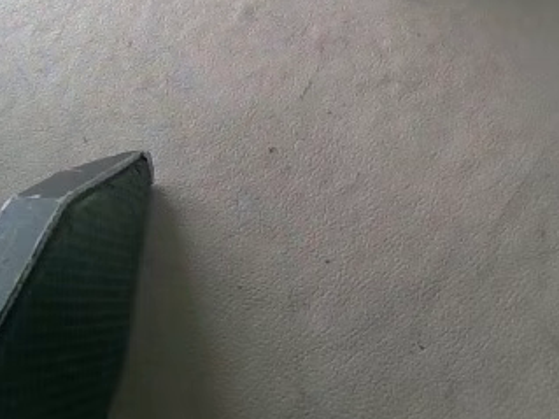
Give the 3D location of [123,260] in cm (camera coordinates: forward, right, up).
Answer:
(9.1, -2.0, -0.6)

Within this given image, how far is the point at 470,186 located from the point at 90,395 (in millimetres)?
61

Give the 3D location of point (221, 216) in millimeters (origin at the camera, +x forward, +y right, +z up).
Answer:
(105, -9, -1)

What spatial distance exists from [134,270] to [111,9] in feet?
0.189

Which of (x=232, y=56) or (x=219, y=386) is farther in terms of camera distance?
(x=232, y=56)

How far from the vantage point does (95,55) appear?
0.123 meters

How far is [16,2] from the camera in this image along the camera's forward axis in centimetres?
13.2

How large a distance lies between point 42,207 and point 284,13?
6.8 cm

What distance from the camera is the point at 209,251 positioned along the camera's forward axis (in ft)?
0.337

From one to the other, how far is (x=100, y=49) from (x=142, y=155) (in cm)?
3.0

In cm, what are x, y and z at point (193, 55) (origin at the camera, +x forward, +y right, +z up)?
(12.2, -1.5, 2.8)

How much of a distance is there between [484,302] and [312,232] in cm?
2.6

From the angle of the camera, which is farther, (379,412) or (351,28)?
(351,28)

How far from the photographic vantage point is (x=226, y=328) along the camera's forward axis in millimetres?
97

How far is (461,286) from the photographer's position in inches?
3.84

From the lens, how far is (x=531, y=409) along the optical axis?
0.089 m

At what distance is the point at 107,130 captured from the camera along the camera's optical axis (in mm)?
115

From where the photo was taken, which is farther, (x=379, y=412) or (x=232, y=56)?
(x=232, y=56)

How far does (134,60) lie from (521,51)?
0.069 m

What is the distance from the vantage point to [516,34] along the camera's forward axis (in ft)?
0.397

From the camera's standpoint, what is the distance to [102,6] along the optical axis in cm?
13.0
